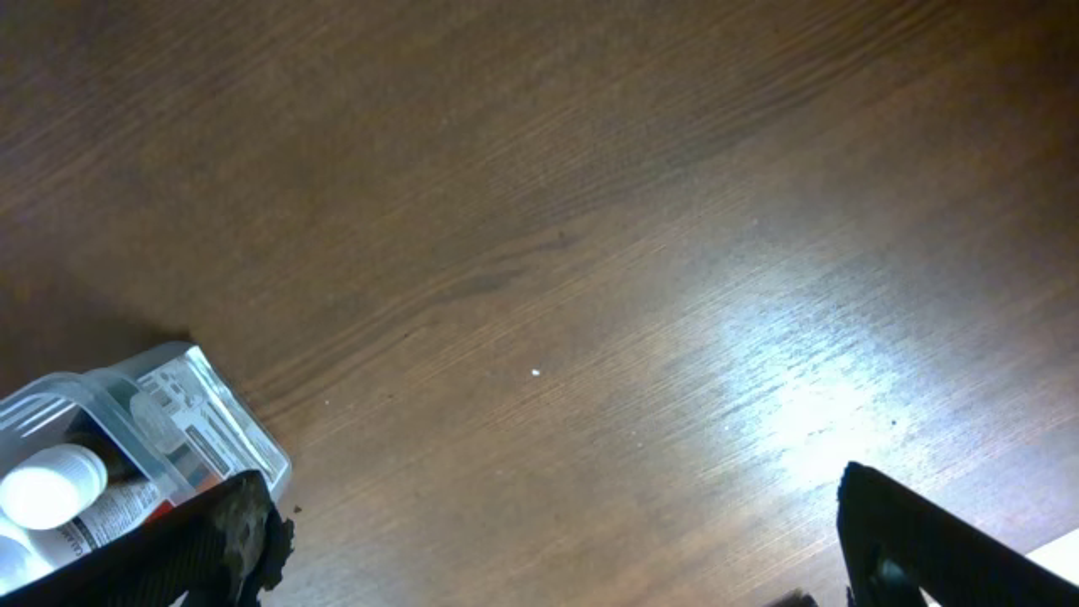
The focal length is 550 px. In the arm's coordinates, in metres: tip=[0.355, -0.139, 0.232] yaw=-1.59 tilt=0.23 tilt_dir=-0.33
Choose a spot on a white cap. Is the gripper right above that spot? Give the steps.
White cap: at (54, 483)
Spot straight below the gripper: (508, 275)
Gap right in the picture ~ -0.187 m
Gap up in the picture ~ -0.066 m
Picture right, in the arm's axes = (cos(yaw), sin(yaw)) = (cos(-1.59), sin(-1.59)) = (-0.019, -1.000)
Picture up, in the arm's axes = (-sin(yaw), cos(yaw)) = (1.000, -0.019)
Move = gap right * picture right + gap up * picture up = -0.187 * (-0.019, -1.000) + (-0.066) * (1.000, -0.019) = (-0.062, 0.188) m
Goal = tip + move = (0.355, -0.139) + (-0.062, 0.188) = (0.293, 0.049) m
Distance to move = sqrt((-0.062)**2 + 0.188**2) = 0.198 m
Lined up (within 0.02 m)? 0.198 >= 0.02, so no
